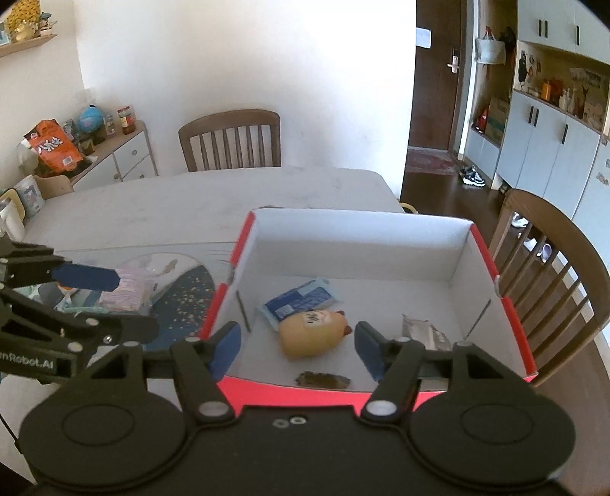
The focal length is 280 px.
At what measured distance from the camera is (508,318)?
0.21m

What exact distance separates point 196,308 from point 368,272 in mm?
238

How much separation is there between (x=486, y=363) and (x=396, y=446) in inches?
1.79

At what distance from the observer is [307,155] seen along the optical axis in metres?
1.30

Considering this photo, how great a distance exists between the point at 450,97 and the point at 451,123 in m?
0.30

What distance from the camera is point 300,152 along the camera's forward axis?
4.210 feet

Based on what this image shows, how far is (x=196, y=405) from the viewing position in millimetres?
55

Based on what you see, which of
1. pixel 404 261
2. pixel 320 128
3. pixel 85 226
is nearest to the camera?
pixel 404 261

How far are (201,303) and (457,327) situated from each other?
1.119 feet

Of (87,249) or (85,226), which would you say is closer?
(87,249)

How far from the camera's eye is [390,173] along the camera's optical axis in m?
1.34

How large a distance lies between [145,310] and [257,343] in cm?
17.1

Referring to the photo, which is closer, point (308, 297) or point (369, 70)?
point (308, 297)

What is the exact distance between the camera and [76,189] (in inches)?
29.49

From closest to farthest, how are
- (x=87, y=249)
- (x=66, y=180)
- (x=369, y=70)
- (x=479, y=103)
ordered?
(x=87, y=249), (x=66, y=180), (x=369, y=70), (x=479, y=103)

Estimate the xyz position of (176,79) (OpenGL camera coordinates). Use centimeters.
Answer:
(-56.2, 83.0, -101.9)

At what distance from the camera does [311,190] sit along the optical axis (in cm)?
58.6

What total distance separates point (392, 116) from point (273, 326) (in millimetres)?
1193

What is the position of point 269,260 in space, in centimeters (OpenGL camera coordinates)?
(-4.0, 0.0, -38.2)

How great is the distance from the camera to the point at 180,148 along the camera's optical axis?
126.3 cm

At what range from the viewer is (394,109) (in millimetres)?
1117

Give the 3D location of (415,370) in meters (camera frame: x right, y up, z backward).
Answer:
(0.033, -0.031, -0.072)

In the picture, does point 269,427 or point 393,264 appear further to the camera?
point 393,264
